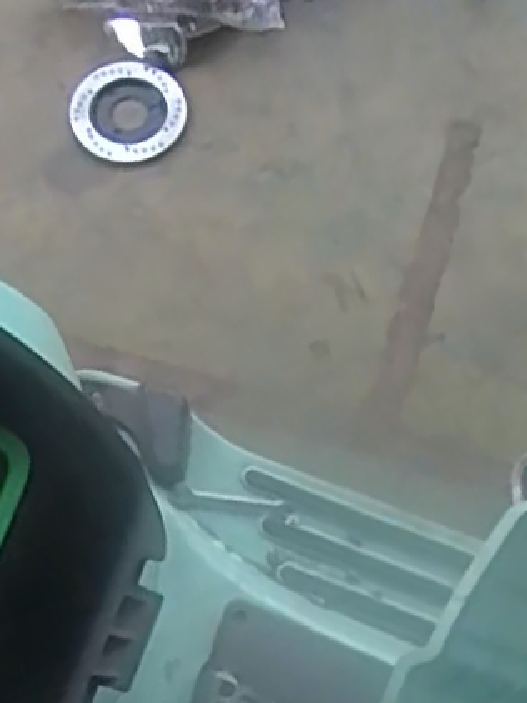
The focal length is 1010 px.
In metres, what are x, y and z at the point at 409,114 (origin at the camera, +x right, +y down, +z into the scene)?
(0.217, -0.355, 1.508)

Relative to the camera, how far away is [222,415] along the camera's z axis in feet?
4.559

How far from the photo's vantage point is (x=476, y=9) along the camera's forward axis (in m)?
1.574

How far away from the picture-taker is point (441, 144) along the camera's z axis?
149.8cm

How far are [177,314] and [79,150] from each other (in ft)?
1.011

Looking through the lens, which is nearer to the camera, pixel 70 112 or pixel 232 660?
pixel 232 660

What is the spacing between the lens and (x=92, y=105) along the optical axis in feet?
4.916

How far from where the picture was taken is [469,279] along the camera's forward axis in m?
1.444

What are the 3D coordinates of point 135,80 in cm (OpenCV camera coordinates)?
(-19.4, -41.1, 151.6)

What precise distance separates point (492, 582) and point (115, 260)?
87.5 centimetres

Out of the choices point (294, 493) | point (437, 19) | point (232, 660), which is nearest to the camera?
point (232, 660)

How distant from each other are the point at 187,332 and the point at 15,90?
458 millimetres

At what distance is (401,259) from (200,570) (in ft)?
2.287

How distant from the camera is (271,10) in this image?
60.83 inches

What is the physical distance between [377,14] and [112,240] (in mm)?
538

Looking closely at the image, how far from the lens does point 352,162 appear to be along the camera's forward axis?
1490 millimetres

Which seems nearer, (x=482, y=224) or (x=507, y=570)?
(x=507, y=570)

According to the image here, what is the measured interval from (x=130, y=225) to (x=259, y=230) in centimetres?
18.6

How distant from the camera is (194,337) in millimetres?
1393

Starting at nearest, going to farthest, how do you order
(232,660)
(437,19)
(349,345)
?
(232,660), (349,345), (437,19)

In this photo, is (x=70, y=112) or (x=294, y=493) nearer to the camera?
(x=294, y=493)

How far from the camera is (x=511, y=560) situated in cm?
68.9

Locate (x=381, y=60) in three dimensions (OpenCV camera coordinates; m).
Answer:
(0.177, -0.440, 1.526)
